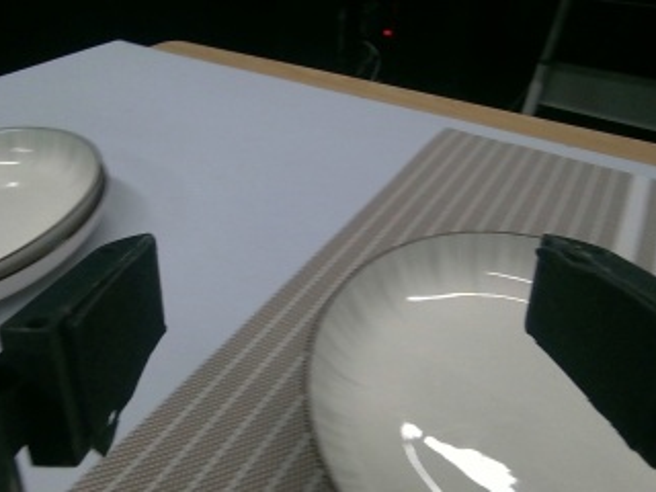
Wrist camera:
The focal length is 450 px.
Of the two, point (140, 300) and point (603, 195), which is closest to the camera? Point (140, 300) is closer.
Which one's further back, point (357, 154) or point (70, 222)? I think point (357, 154).
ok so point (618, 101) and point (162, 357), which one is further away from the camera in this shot Point (618, 101), I'd say.
